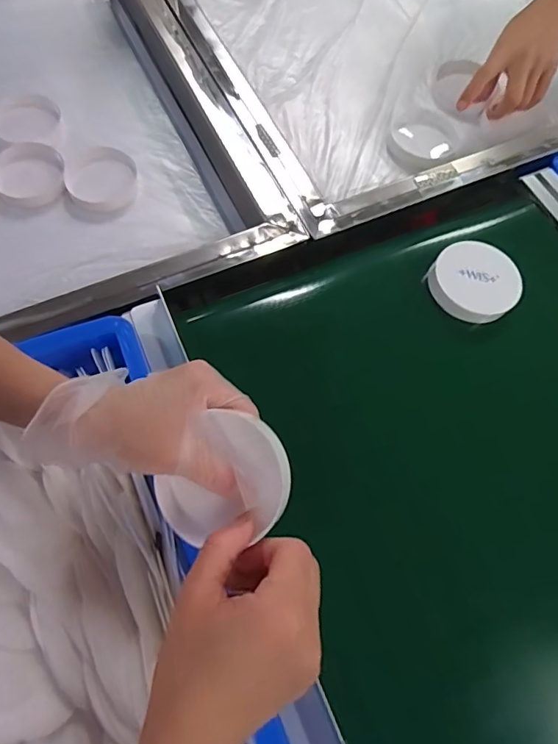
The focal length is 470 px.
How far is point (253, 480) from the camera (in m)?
0.259
